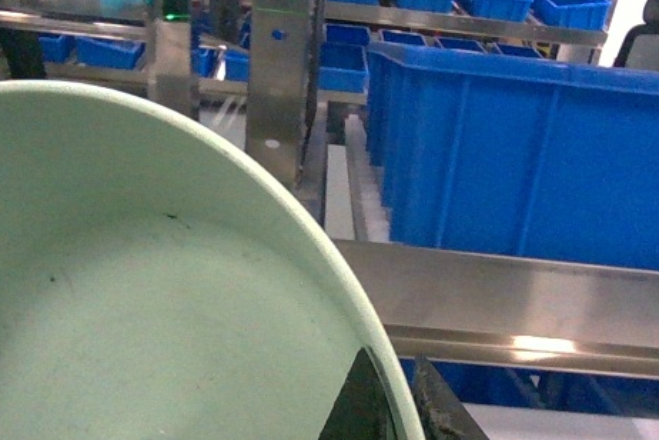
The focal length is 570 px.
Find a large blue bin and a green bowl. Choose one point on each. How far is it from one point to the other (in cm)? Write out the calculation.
Large blue bin: pixel (571, 160), depth: about 43.4 cm
Green bowl: pixel (87, 360), depth: about 11.9 cm
Difference in the image plane: about 24.4 cm
Depth difference = 43.4 - 11.9 = 31.5 cm
Distance = sqrt(difference in the image plane^2 + depth difference^2) = sqrt(24.4^2 + 31.5^2) = 39.8 cm
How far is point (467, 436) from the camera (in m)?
0.08
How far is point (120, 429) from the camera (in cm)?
11.7
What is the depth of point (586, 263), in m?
0.47
